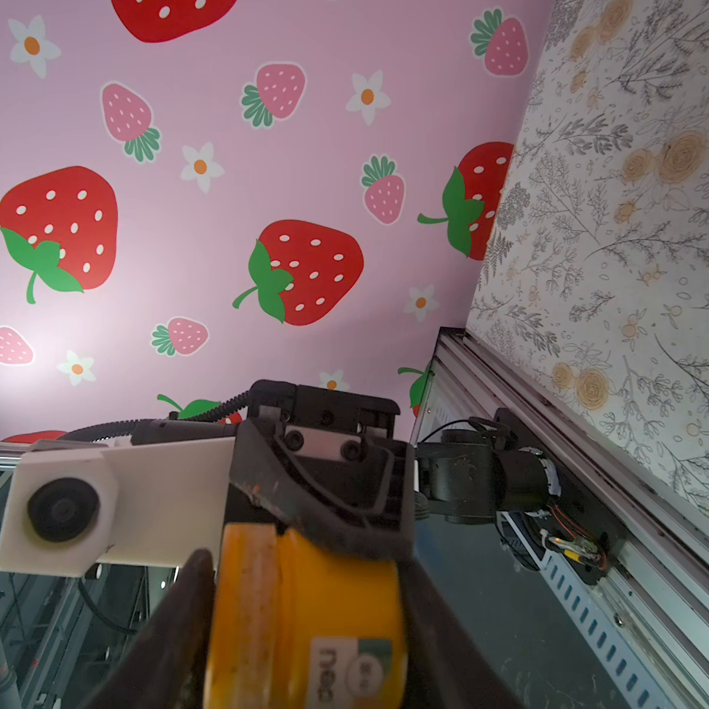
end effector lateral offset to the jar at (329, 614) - Right by 0.5 centimeters.
